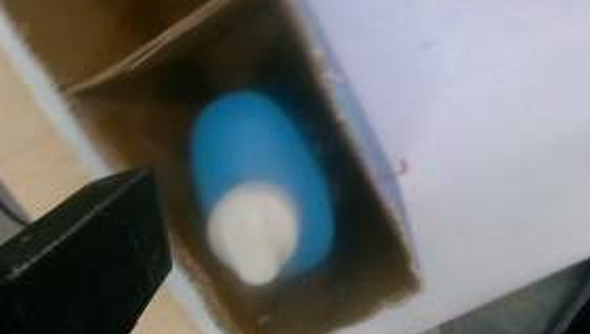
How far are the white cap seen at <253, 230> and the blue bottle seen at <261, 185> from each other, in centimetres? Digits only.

2.1

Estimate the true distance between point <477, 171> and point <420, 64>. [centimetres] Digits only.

9.6

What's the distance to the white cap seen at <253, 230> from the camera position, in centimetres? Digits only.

15.9

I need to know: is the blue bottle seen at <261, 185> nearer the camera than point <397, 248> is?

Yes.

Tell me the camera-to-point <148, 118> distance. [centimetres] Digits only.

24.0

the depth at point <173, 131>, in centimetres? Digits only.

25.8

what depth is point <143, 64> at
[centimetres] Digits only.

20.2

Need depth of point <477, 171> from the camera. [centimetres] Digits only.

34.5

